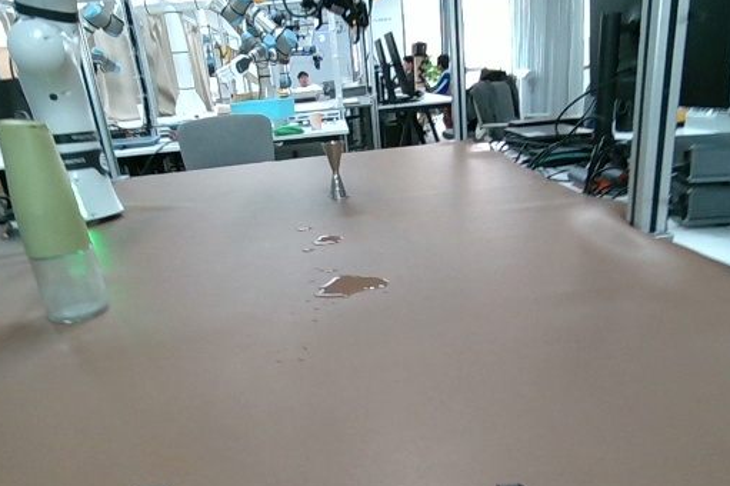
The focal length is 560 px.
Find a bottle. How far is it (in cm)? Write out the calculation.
Position in the image: (47, 217)
Endpoints: (18, 119), (82, 320)
Size in pixels = √((82 - 18)² + (320 - 119)²) = 211 px
Physical size ≈ 23.6 cm
Depth = focal length · physical size / size in pixels = 560 · 23.6 / 211 = 62.6 cm
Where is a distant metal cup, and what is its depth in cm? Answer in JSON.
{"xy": [336, 172], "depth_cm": 123.5}
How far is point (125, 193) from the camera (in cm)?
151.1
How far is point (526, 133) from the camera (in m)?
1.608
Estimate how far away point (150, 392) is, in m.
0.496
